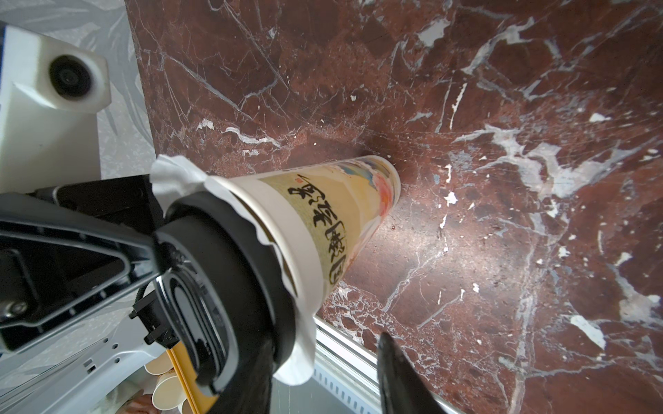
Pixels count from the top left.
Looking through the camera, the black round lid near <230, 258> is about 3 inches away.
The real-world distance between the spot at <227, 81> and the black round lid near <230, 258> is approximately 12 inches.
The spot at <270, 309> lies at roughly 3 inches from the camera.
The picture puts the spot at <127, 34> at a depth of 19 inches.
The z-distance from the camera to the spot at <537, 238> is 7 inches.
